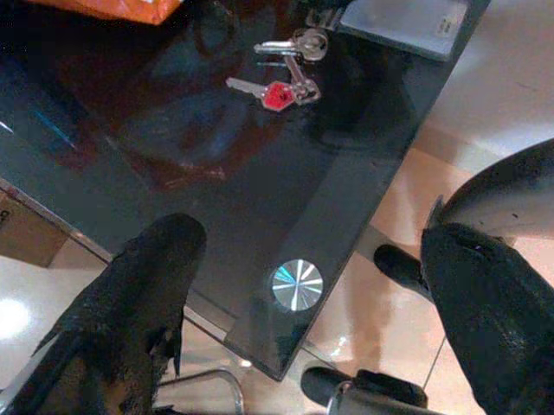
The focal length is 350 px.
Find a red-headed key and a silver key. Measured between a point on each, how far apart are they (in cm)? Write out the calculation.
Red-headed key: pixel (275, 95), depth: about 23.8 cm
Silver key: pixel (308, 42), depth: about 25.2 cm
Offset in the image plane: about 4.9 cm
Depth offset = 25.2 - 23.8 = 1.4 cm
Distance = sqrt(offset in the image plane^2 + depth offset^2) = sqrt(4.9^2 + 1.4^2) = 5.1 cm
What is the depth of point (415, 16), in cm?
25.3
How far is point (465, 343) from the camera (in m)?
0.076
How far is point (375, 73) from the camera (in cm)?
24.3
